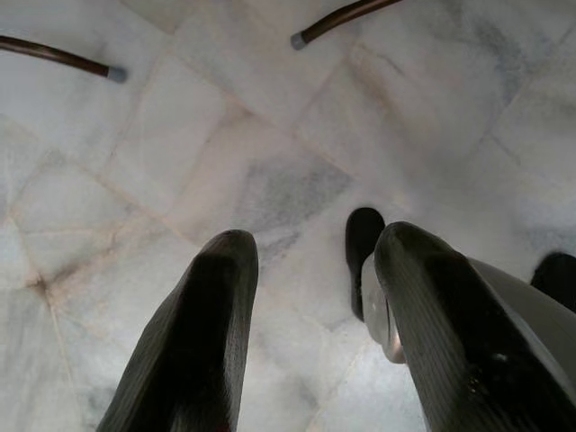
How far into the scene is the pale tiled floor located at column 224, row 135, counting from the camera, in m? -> The pale tiled floor located at column 224, row 135 sits about 0.655 m away.
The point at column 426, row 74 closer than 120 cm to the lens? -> Yes.
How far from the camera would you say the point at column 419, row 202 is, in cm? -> The depth is 63.6 cm.
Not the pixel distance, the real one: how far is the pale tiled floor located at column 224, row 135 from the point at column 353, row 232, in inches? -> I get 11.3 in.
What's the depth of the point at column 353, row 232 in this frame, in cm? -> Its depth is about 63.4 cm.
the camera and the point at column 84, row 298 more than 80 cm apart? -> No.
